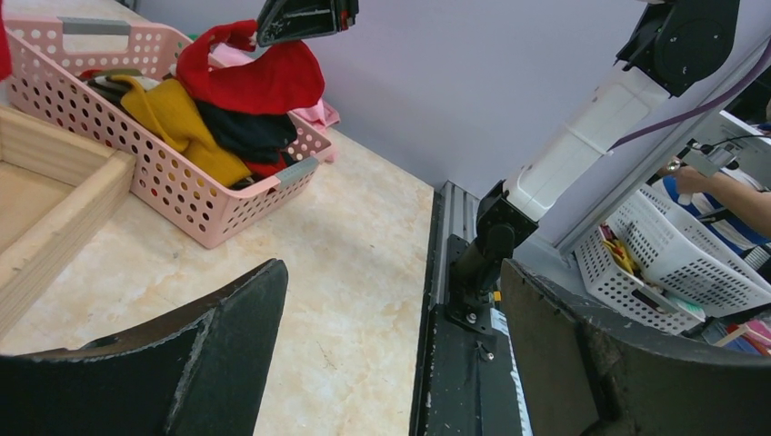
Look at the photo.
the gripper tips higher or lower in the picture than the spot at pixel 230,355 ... higher
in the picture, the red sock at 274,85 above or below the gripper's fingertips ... above
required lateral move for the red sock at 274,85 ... left
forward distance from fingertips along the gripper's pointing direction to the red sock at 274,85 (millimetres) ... 286
